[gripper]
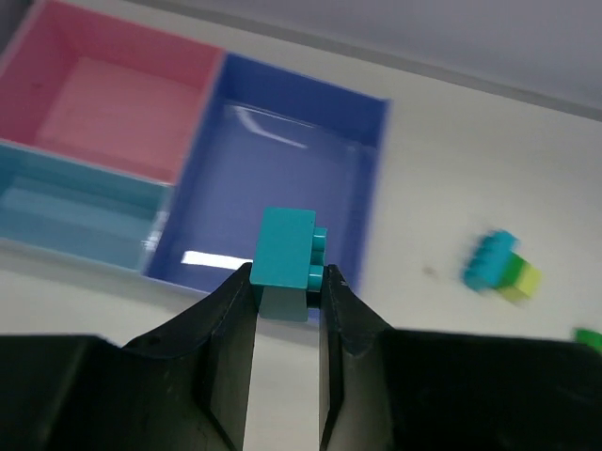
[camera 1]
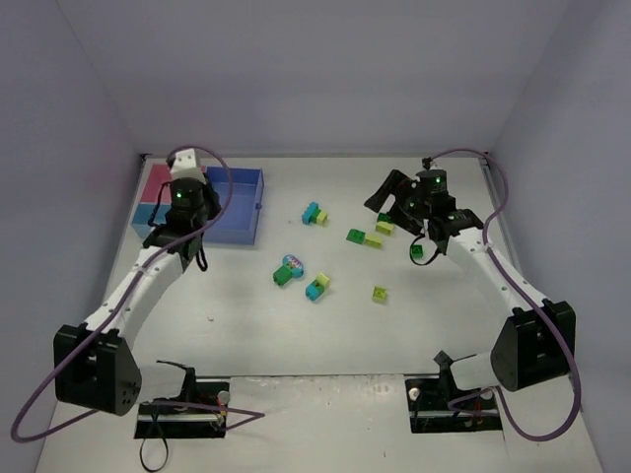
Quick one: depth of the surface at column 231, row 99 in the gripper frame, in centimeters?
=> 40.2
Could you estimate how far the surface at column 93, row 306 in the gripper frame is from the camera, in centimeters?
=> 32.6
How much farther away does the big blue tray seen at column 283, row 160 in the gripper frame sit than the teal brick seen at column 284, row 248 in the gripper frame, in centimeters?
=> 27.2
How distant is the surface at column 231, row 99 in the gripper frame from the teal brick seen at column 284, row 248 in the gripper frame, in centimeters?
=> 32.1
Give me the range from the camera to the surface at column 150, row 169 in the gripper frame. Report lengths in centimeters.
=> 37.1
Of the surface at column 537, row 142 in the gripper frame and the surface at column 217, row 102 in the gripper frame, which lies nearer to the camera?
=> surface at column 217, row 102 in the gripper frame
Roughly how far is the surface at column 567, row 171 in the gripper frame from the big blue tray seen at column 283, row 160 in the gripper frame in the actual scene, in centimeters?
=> 36.5
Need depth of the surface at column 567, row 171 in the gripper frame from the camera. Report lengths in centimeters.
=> 46.3
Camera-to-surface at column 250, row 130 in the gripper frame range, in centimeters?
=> 40.3
